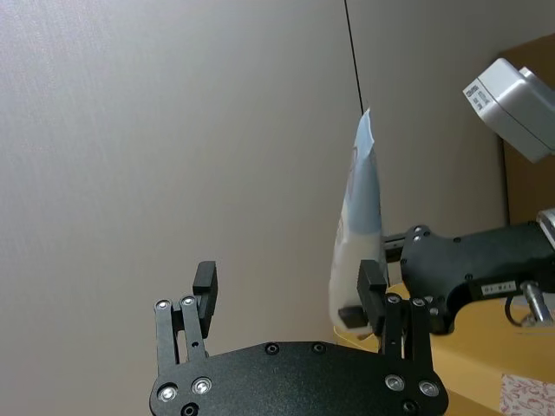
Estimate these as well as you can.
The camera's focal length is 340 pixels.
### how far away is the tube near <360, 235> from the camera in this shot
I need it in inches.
9.1 in.

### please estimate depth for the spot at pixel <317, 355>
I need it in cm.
12.6 cm.

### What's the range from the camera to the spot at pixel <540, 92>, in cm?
15.5 cm.

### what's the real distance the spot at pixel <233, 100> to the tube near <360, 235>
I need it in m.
0.275 m.

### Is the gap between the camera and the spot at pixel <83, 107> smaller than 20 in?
Yes.

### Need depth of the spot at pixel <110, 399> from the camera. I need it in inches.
14.5 in.

